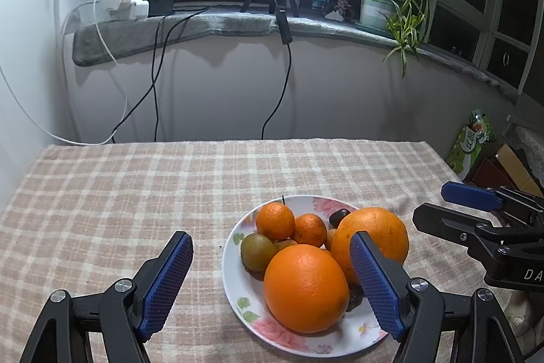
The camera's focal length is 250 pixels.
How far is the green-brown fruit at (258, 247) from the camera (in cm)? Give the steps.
True size: about 3.3 cm
Endpoints: (245, 268), (266, 236)
Apparent size = sqrt((266 - 245)^2 + (268 - 236)^2) = 38 px
Distance = focal length * true size / apparent size = 250 * 3.3 / 38 = 21.7 cm
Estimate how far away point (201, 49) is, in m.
0.442
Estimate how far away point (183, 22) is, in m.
0.395
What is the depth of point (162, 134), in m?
0.542
